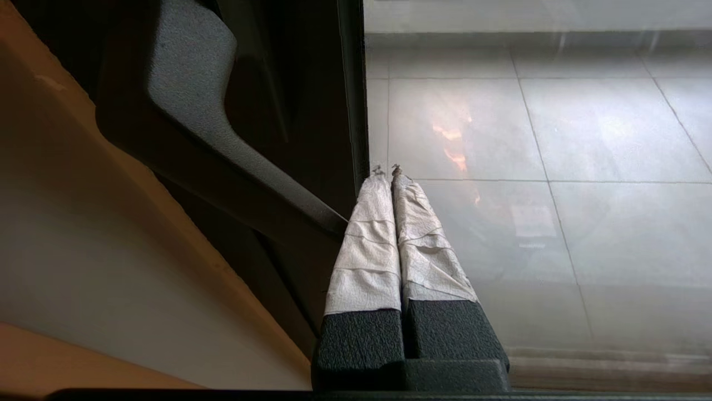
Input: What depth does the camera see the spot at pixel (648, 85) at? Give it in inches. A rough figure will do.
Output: 61
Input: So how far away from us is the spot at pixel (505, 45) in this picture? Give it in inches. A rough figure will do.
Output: 68
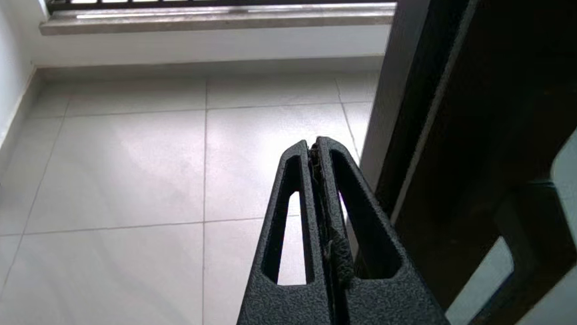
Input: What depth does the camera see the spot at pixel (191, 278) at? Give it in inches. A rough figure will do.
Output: 49
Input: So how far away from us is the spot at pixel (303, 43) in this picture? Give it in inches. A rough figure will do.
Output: 74
